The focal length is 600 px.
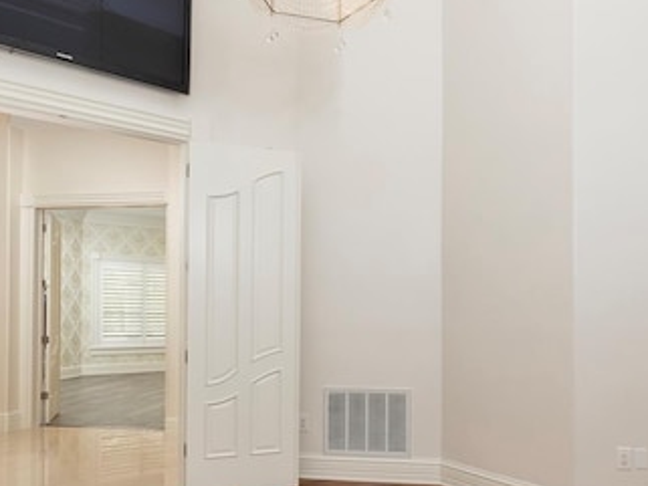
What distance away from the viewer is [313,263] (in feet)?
15.1

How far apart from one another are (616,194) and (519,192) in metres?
0.59

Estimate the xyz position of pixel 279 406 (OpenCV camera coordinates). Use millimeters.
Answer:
(-308, 1162, 4186)

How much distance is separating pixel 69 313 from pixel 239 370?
8202 mm

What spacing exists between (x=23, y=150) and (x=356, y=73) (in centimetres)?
404

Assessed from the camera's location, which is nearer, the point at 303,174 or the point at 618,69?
the point at 618,69

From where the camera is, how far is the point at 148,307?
12270mm

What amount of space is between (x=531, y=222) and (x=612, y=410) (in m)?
1.23

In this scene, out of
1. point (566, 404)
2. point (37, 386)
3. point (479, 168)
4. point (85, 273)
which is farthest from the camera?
point (85, 273)

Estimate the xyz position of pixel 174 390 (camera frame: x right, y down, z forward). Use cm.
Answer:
(-158, 159, 643)

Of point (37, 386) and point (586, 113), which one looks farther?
point (37, 386)

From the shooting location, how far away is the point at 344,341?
4.48 m

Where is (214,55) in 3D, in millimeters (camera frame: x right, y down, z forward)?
(-758, -1307, 4575)

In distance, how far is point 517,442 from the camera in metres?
3.66

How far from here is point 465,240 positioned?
421cm

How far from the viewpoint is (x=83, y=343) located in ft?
37.5

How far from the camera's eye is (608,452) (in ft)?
10.7

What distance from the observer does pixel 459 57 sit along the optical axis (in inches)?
175

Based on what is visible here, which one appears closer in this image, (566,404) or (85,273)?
(566,404)

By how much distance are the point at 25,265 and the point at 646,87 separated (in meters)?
6.04

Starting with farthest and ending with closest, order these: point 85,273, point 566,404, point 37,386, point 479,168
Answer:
1. point 85,273
2. point 37,386
3. point 479,168
4. point 566,404

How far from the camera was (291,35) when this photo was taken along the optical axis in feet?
16.0

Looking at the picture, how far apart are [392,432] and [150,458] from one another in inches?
87.9
